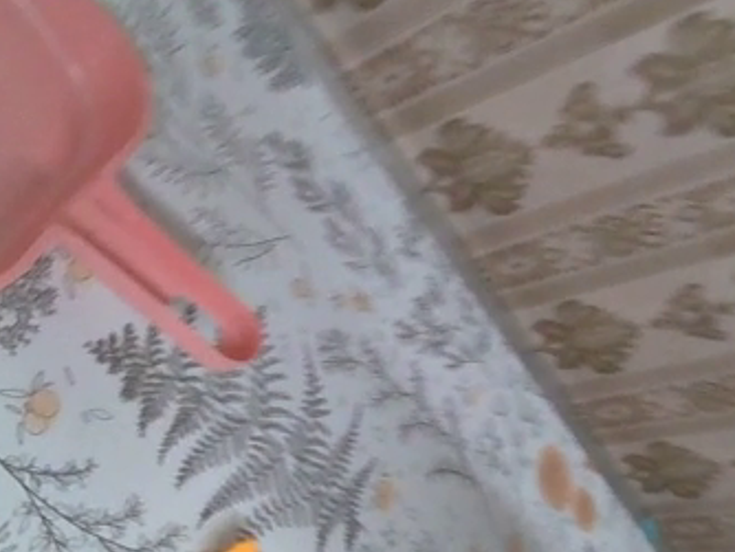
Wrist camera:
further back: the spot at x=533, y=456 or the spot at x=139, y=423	spot at x=533, y=456
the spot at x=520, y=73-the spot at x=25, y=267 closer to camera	spot at x=25, y=267
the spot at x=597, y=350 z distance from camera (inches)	22.2
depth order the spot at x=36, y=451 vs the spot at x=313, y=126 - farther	spot at x=313, y=126
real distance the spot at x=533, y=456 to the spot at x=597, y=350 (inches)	3.5
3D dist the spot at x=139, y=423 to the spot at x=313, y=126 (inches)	7.3
